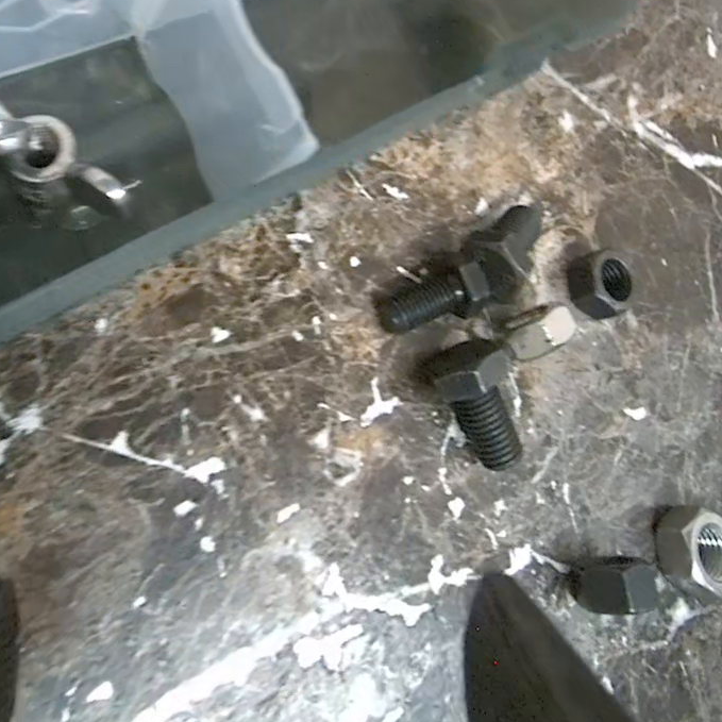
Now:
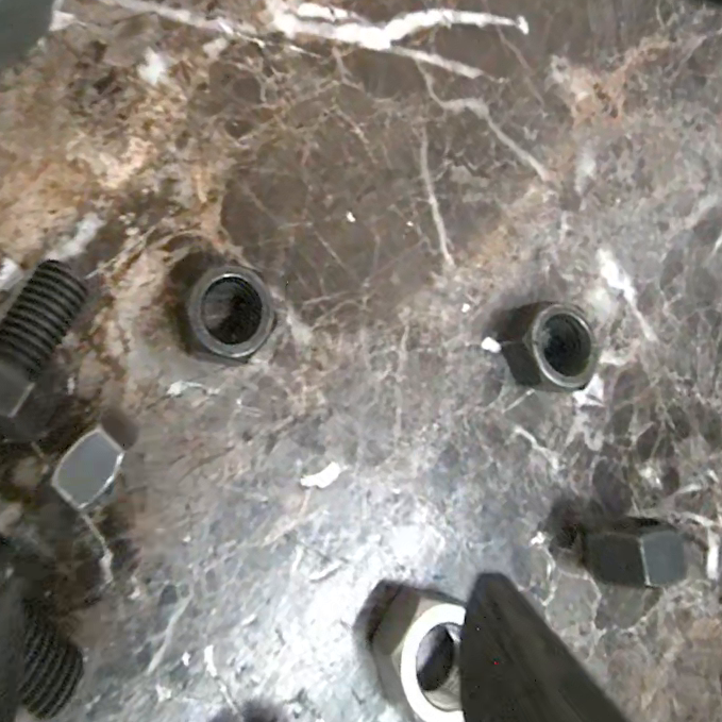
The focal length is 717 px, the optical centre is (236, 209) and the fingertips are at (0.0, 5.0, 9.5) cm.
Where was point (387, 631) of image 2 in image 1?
[668, 523]
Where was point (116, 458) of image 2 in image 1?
[574, 328]
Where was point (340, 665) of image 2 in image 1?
[636, 535]
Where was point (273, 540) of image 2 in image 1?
[606, 438]
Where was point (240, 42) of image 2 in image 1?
[613, 128]
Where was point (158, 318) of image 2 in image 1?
[556, 272]
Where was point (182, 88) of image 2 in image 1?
[580, 141]
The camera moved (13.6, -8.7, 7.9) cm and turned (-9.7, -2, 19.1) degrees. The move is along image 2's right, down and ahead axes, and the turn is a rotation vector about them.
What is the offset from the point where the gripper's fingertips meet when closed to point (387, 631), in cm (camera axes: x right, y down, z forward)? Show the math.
Match in image 1: (668, 523)
Lens distortion: small
With the camera's turn undone = (668, 523) rotated by (9.7, 2, -19.1) degrees = (743, 239)
Shift in y = 239 - 631 = -392 px
Pixels from centre = 239 - 209 = 30 px
Depth = (focal length * move down - pixels from centre * move ahead) / shift = (717 * (-8.7) - 30 * 7.9) / (-392) = (-6237.9 - 237) / (-392) = -6474.9 / (-392) = 16.5 cm
Right of the camera ~ 3.5 cm
Down from the camera ~ 9.1 cm
Offset = (right, down, depth) - fingertips = (3.5, 9.1, 16.5) - (0.0, 5.0, 9.5) = (3.5, 4.1, 7.0) cm
Between the fingers? no
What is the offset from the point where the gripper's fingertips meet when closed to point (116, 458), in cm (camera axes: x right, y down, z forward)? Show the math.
Match in image 1: (574, 328)
Lens distortion: small
With the camera's turn undone = (574, 328) rotated by (9.7, 2, -19.1) degrees = (605, 86)
Shift in x = 605 - 116 = 489 px
Pixels from centre = 605 - 236 = 369 px
Depth = (focal length * move right - pixels from centre * move ahead) / shift = (717 * 13.6 - 369 * 7.9) / 489 = (9751.2 - 2915.1) / 489 = 6836.1 / 489 = 14.0 cm
Right of the camera ~ -2.3 cm
Down from the camera ~ 4.6 cm
Offset = (right, down, depth) - fingertips = (-2.3, 4.6, 14.0) - (0.0, 5.0, 9.5) = (-2.3, -0.4, 4.5) cm
Between the fingers? no
